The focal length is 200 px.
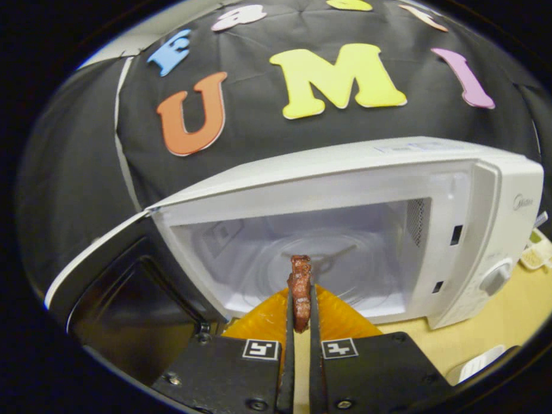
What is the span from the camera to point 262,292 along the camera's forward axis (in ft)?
0.96

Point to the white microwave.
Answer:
[511, 191]

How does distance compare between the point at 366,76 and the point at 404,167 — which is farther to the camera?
the point at 366,76

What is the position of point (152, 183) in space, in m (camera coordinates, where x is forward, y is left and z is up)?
(0.570, 0.438, 0.097)

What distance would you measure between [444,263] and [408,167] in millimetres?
117

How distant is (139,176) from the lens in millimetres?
568

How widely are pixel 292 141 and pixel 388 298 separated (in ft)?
1.52

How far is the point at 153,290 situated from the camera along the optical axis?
0.567ft

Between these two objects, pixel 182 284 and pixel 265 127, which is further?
pixel 265 127

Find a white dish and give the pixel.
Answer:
[478,364]

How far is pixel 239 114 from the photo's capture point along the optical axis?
1.594 feet

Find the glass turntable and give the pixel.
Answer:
[364,263]

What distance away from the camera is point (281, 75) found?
429 millimetres

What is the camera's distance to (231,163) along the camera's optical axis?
0.54 meters

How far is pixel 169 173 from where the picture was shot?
1.825ft

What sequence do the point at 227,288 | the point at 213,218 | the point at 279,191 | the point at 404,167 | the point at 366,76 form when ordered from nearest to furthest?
the point at 404,167 → the point at 279,191 → the point at 213,218 → the point at 227,288 → the point at 366,76

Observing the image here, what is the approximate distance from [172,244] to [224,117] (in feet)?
1.47

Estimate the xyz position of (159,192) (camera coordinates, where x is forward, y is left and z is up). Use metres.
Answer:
(0.579, 0.408, 0.059)

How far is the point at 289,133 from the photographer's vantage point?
485 mm

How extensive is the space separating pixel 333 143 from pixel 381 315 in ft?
1.50
